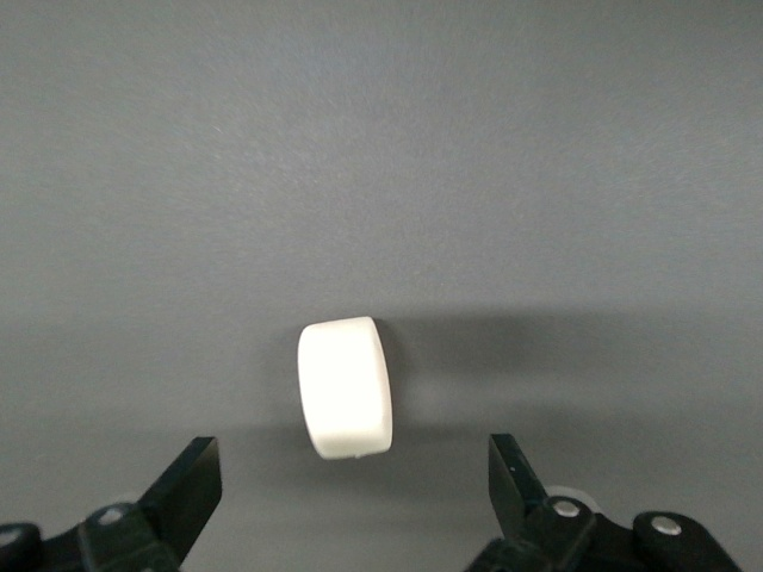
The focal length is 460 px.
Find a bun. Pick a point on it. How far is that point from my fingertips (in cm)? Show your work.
Where the fingertips would meet: at (356, 465), depth ≈ 16.4 cm
Bun: at (345, 386), depth ≈ 19.4 cm
Ahead = object depth - fingertip depth = 19.4 - 16.4 = 3.0 cm
Right of the fingertips ≈ -0.6 cm
Down from the fingertips ≈ -2.2 cm
Straight-line distance = √(ahead² + right² + down²) = √(3.0² + (-0.6)² + (-2.2)²) = 3.8 cm
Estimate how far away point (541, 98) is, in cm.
21.5
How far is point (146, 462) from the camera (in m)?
0.235
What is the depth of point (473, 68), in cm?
21.4
